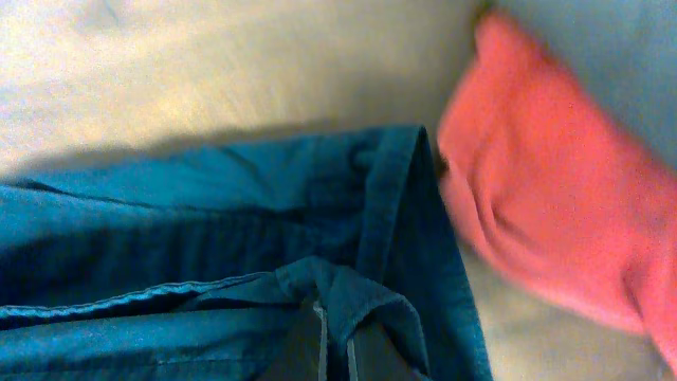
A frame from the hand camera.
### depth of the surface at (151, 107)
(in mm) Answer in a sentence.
It's about 170 mm away.

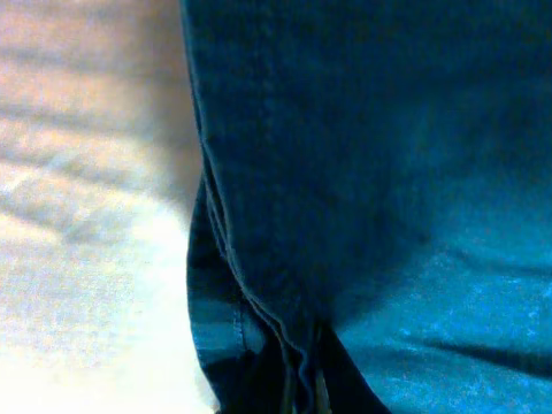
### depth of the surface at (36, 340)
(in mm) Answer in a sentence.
It's about 124 mm away.

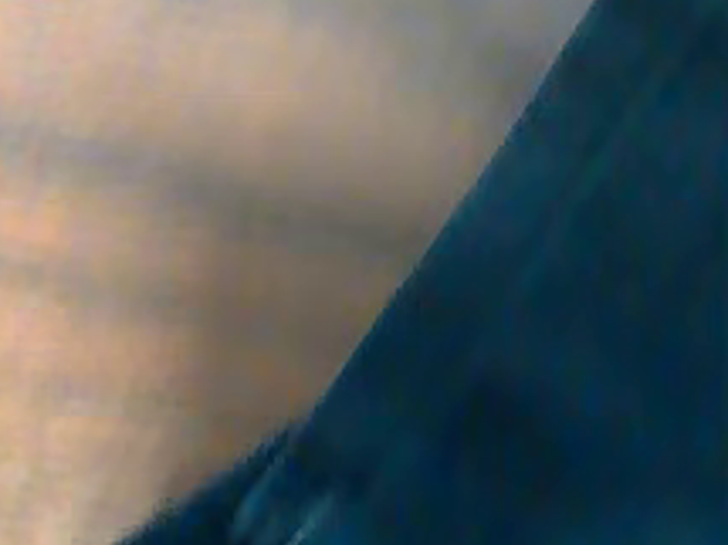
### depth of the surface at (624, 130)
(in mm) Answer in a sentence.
It's about 151 mm away.

